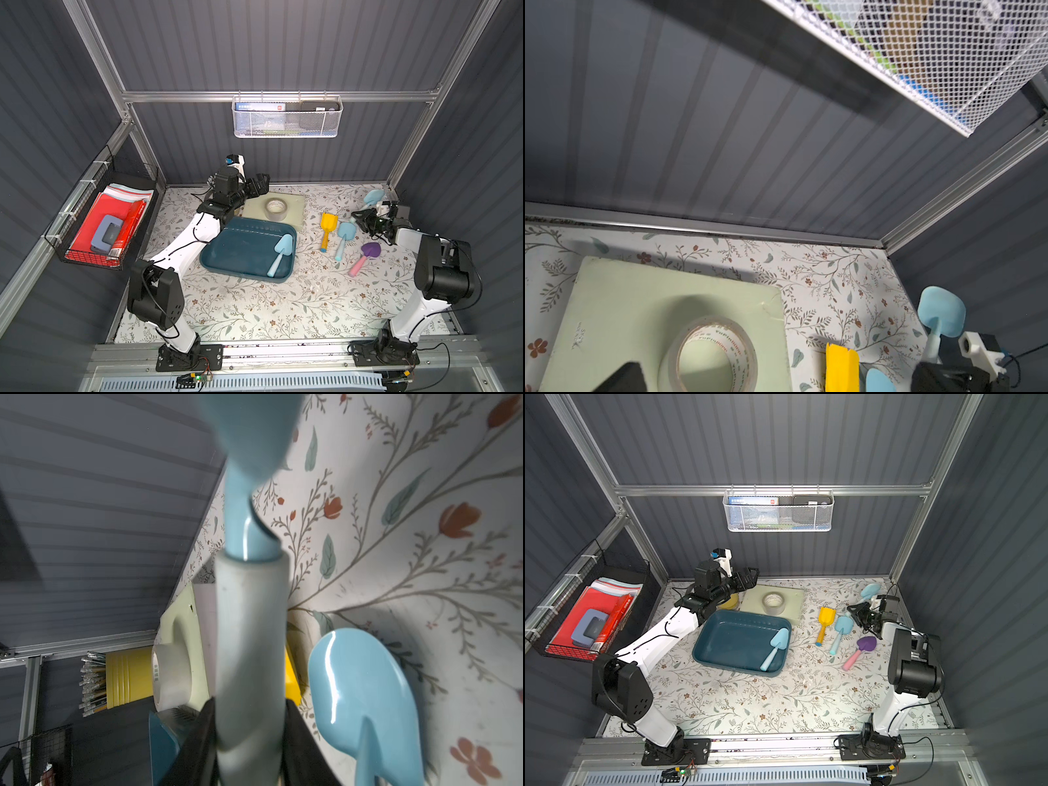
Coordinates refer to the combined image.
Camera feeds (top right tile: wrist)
L/R of the tape roll seen at (710, 370) w.r.t. gripper	Left.
the tape roll seen at (710, 370) distance along gripper axis	156 mm.
